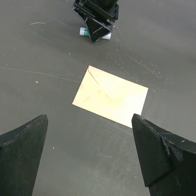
**Question:** Tell me how far it is between the envelope at column 111, row 96 and point column 162, row 15. Report lengths in inches.
**Answer:** 12.9 inches or so.

**Question:** Depth order question: does point column 156, row 111 come after point column 159, row 136 going away from the camera? Answer yes or no.
**Answer:** Yes.

**Question:** Which is the more distant of point column 65, row 163 and point column 162, row 15?
**Answer:** Point column 162, row 15 lies farther out.

**Question:** please estimate depth for point column 117, row 173
Report lengths in inches.
**Answer:** Roughly 13.3 inches.

